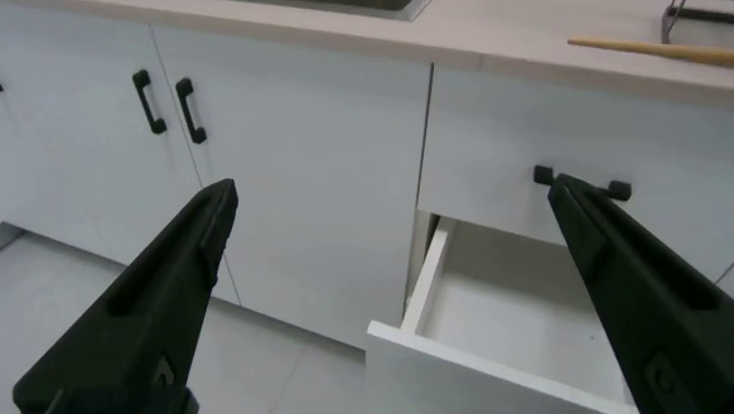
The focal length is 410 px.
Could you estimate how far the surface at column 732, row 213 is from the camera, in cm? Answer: 43.9 centimetres
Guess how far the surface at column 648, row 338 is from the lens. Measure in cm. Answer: 8.5 centimetres
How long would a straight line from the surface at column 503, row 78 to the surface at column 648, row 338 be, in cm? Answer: 39.2 centimetres
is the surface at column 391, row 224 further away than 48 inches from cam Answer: No
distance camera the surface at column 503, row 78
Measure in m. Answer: 0.432 metres
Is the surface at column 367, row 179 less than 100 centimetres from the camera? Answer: Yes
